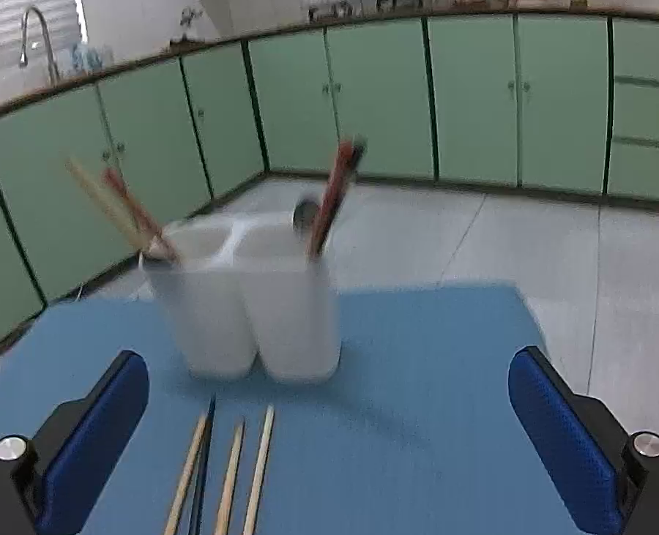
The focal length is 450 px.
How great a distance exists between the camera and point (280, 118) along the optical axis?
2155 millimetres

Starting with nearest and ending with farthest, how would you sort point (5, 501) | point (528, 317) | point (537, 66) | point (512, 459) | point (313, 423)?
point (5, 501)
point (512, 459)
point (313, 423)
point (528, 317)
point (537, 66)

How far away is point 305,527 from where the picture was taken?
0.841 ft

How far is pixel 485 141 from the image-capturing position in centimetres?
169.1

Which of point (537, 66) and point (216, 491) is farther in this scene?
point (537, 66)

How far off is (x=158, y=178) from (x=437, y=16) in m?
1.299

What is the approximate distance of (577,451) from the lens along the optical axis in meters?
0.073

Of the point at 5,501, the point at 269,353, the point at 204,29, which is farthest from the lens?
the point at 204,29

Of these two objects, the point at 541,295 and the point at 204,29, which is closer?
the point at 541,295

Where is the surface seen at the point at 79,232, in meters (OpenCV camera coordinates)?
(-0.918, -0.111, 1.470)

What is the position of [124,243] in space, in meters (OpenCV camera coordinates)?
(-0.809, -0.083, 1.653)

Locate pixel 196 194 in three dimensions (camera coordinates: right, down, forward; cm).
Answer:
(-60.0, -32.3, 195.2)

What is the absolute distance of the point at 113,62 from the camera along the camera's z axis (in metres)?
1.920

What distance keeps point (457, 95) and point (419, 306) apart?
146.4 centimetres

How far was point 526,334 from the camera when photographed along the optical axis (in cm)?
38.1

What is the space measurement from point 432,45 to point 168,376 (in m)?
1.629

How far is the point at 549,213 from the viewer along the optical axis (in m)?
1.593

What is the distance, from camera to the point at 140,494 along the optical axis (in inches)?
11.19

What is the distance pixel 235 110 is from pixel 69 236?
1.038 m

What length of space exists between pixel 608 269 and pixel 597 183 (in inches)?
18.80

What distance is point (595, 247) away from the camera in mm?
1352

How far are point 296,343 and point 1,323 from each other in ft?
4.693

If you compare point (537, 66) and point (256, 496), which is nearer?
point (256, 496)
